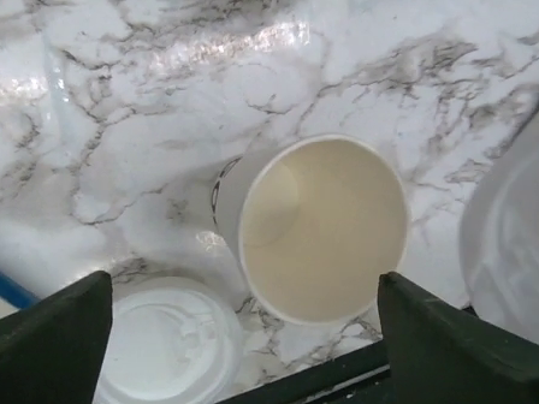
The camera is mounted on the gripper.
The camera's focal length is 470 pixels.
To get to the cup, must the lid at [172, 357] move right or left in the picture?
right
Relative to the photo, should the lid be pushed down or up so it arrives at the cup?
up
